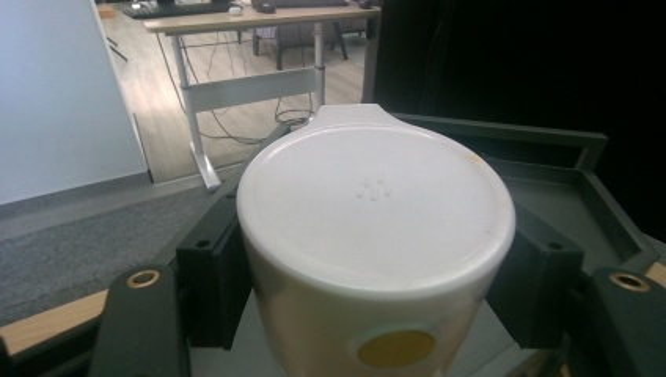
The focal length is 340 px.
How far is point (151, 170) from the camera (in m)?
1.70
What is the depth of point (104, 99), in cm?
134.3
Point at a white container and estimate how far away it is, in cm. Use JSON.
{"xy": [377, 215], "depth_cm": 6.5}
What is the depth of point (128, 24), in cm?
439.2
